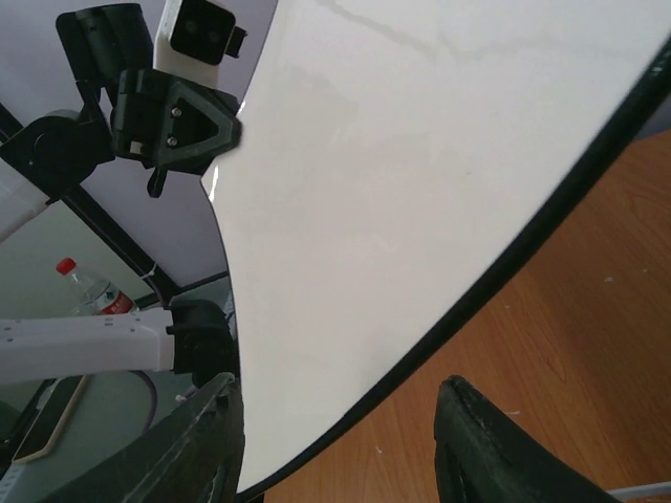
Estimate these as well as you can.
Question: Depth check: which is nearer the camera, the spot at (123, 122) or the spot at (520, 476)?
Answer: The spot at (520, 476).

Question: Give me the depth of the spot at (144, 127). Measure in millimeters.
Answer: I'd say 307 mm.

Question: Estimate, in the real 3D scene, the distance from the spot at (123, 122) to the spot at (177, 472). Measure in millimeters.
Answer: I'd say 300 mm.

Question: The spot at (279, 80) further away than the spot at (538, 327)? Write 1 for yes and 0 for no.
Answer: 0

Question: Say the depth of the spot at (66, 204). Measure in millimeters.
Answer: Depth: 722 mm.

